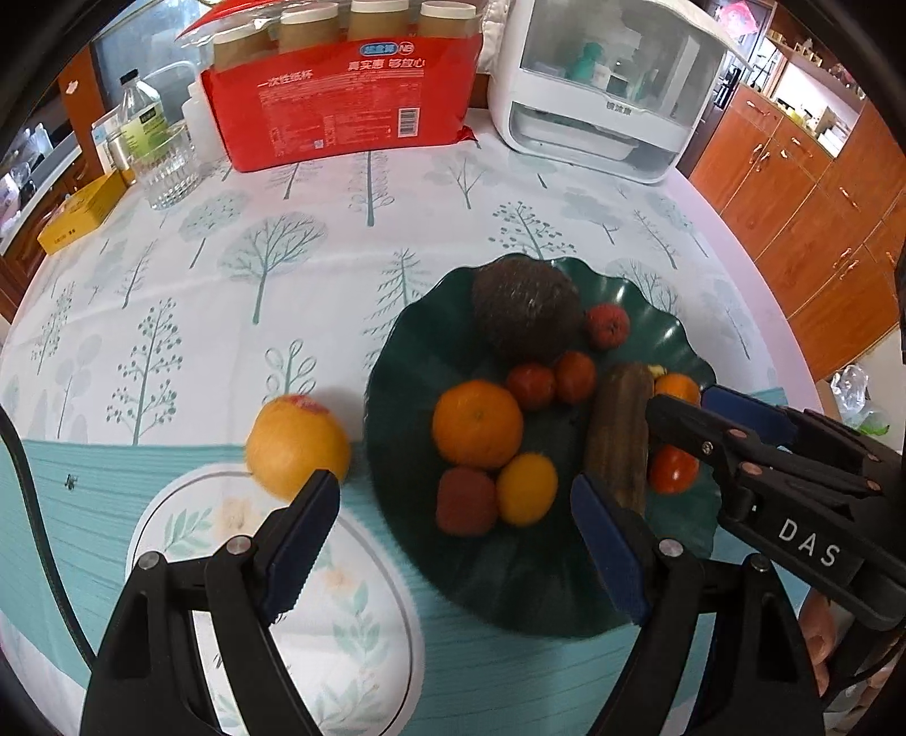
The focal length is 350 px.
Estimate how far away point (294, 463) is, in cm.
13.9
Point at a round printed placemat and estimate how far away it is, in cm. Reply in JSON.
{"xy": [350, 645], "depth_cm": 14.1}
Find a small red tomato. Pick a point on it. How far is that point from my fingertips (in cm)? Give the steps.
Where the fingertips would meet: at (450, 474), depth ~ 13.1 cm
Small red tomato: at (530, 381), depth ~ 18.4 cm
Forward = object depth - fingertip depth = 18.4 - 13.1 = 5.3 cm
Right of the fingertips ~ 4.3 cm
Down from the fingertips ~ -3.6 cm
Distance = sqrt(forward**2 + right**2 + down**2) = sqrt(5.3**2 + 4.3**2 + (-3.6)**2) = 7.7 cm
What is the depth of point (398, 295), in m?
0.238
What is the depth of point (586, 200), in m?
0.322
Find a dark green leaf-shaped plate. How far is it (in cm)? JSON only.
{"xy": [530, 581], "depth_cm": 15.4}
